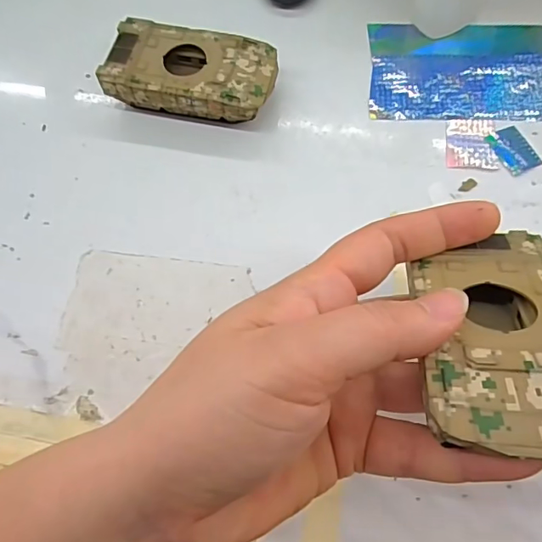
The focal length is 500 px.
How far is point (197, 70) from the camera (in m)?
0.280
